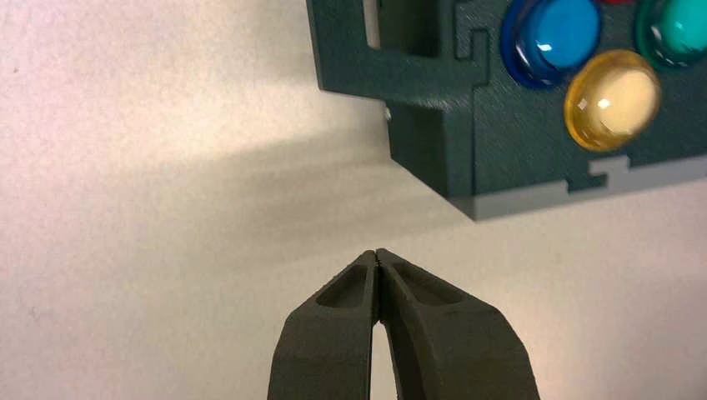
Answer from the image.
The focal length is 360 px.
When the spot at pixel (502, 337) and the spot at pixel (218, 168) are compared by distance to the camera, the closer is the spot at pixel (502, 337).
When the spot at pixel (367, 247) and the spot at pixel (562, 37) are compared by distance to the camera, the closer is the spot at pixel (562, 37).
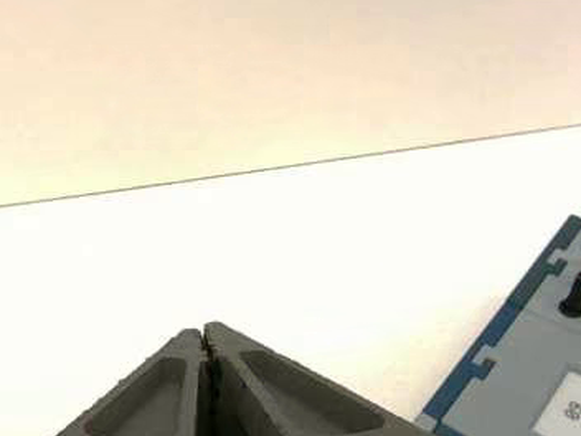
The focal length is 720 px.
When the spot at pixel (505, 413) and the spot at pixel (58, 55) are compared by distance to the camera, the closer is the spot at pixel (505, 413).
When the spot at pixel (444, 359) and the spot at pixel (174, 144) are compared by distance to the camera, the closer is the spot at pixel (444, 359).
